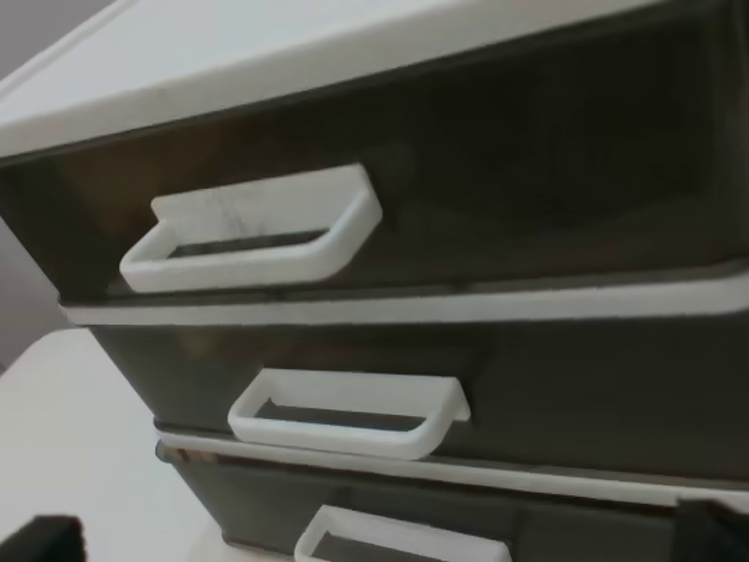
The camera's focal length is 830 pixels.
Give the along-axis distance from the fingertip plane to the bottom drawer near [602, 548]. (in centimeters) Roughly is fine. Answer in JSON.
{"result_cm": 18}
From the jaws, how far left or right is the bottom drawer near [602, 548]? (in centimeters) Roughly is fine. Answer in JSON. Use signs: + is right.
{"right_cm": 10}
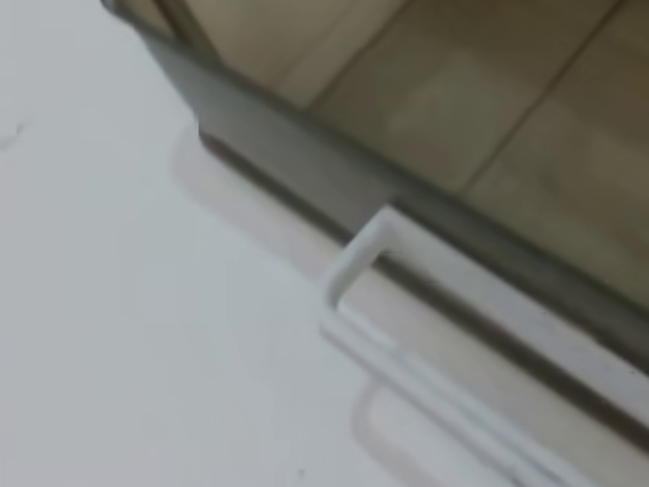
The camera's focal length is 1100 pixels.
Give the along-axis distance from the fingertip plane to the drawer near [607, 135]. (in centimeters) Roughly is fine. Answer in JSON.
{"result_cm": 23}
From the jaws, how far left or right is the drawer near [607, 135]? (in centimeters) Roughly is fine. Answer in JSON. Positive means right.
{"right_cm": 7}
